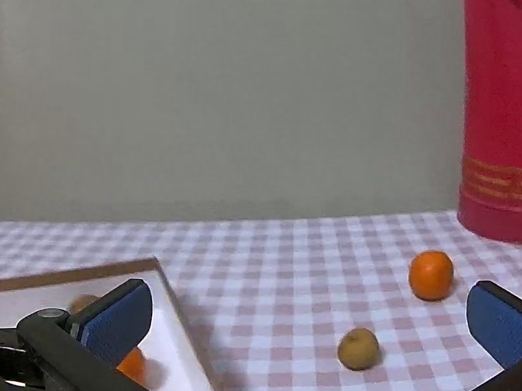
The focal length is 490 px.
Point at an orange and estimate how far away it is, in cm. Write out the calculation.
Location: (431, 274)
Endpoints: (431, 250), (431, 300)
Size in pixels = 300 − 250 = 50 px
True size ≈ 3.9 cm
Depth = focal length × true size ÷ size in pixels = 490 × 3.9 ÷ 50 = 38.2 cm
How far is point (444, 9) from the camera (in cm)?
54.6
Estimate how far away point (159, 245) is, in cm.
49.0
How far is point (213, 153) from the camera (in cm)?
58.1
